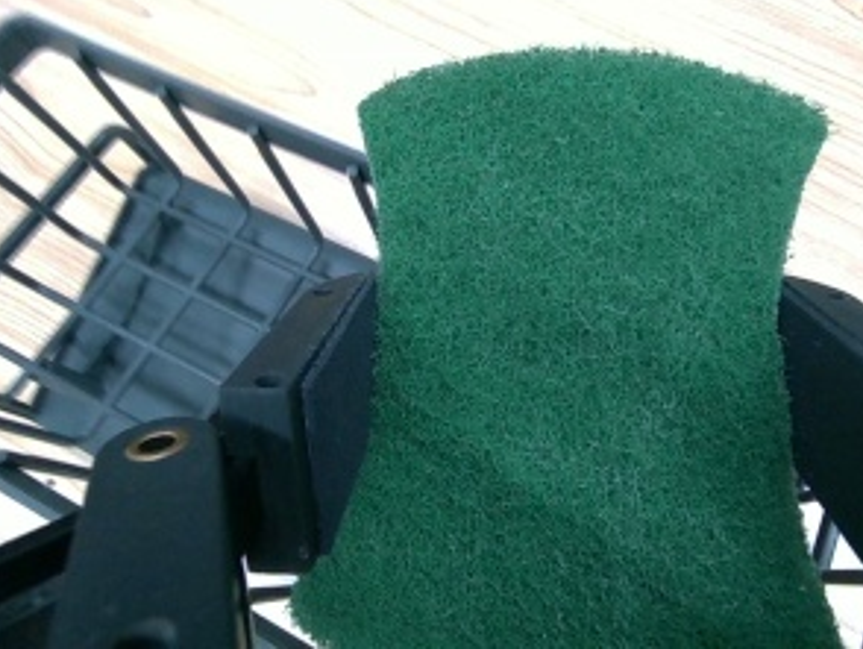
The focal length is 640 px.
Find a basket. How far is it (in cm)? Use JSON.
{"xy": [127, 215], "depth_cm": 20.3}
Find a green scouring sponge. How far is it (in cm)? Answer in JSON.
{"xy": [573, 515], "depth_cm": 7.8}
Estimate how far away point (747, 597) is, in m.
0.076
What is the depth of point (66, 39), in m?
0.154
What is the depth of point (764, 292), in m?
0.084
